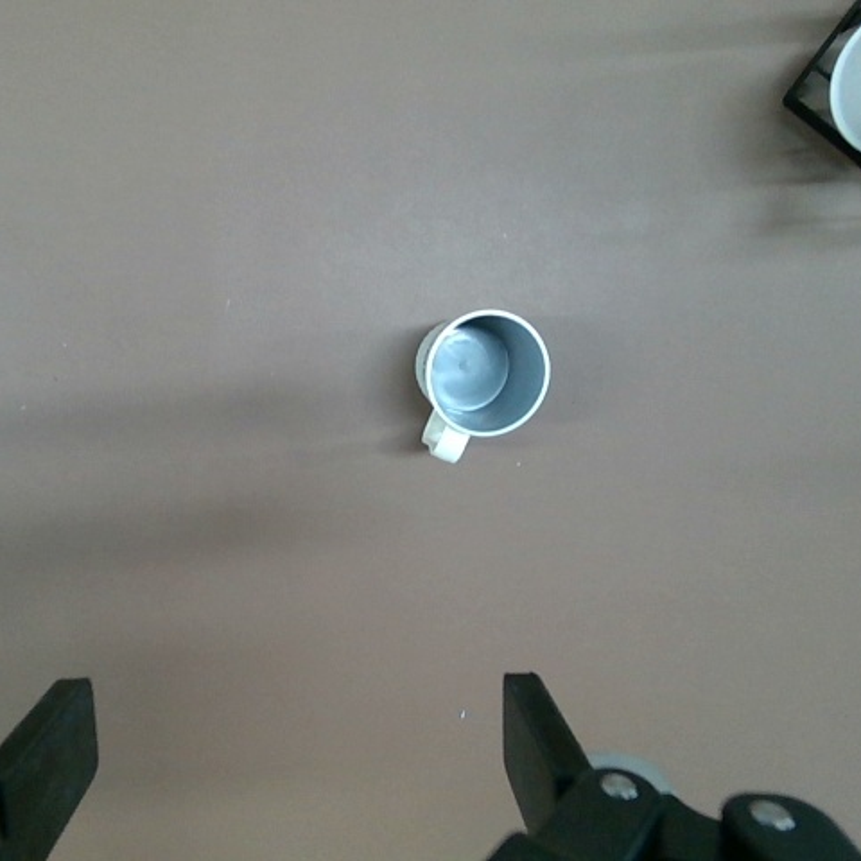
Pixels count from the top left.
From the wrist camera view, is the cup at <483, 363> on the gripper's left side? No
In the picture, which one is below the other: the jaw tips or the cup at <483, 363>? The jaw tips
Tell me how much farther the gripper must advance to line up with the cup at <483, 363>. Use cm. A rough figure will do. 39
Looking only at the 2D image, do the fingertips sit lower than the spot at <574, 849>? No
